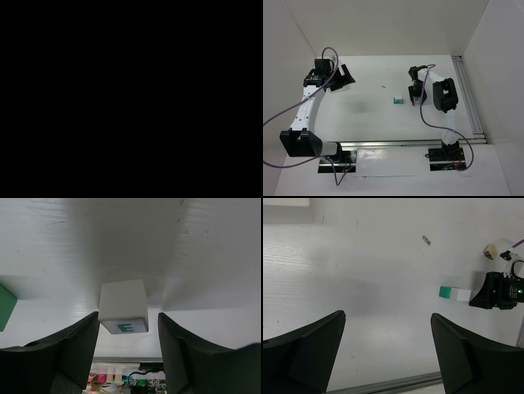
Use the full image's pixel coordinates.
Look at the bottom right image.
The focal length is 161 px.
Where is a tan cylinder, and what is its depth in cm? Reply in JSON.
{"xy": [490, 251], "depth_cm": 47.9}
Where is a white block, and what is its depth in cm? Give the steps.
Position in the image: (463, 295)
Endpoints: (450, 293), (470, 296)
Apparent size = √((470 − 450)² + (296 − 293)²) = 20 px
True size ≈ 5.2 cm
Distance from the camera = focal length × true size ÷ apparent size = 161 × 5.2 ÷ 20 = 41.9 cm
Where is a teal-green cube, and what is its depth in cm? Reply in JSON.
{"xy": [445, 292], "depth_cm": 43.4}
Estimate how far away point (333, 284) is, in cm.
32.8
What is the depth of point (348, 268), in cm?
33.5
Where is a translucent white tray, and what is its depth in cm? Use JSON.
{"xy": [285, 208], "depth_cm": 21.0}
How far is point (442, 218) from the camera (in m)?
0.409
